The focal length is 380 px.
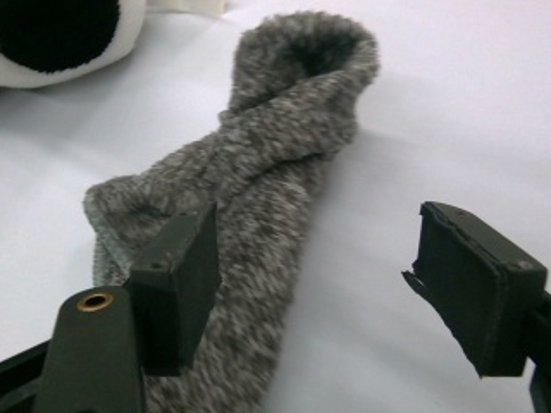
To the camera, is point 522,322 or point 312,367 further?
point 312,367

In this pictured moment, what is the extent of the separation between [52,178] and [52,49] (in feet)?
0.24

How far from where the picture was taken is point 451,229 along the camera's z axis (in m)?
0.08

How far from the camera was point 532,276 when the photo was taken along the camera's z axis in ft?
0.20

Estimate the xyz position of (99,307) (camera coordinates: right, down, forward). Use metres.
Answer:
(-0.030, 0.017, 0.065)

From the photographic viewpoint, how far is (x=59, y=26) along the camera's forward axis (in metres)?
0.21

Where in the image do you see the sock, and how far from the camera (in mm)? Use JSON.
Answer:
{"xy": [269, 172], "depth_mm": 131}

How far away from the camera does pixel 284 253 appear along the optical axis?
0.364 feet

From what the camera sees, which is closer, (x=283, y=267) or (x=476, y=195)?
(x=283, y=267)

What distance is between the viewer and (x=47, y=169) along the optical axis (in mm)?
227

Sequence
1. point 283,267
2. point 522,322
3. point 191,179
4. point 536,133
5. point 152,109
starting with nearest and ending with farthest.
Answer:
point 522,322 < point 283,267 < point 191,179 < point 536,133 < point 152,109

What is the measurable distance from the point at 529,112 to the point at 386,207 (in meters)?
0.09

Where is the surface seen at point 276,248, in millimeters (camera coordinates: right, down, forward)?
(0, 12, 110)

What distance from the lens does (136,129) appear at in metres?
0.23

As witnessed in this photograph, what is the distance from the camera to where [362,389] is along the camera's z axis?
13.3cm

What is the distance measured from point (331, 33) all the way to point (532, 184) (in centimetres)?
10.7

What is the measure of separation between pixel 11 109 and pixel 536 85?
1.064ft

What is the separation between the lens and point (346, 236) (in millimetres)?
163
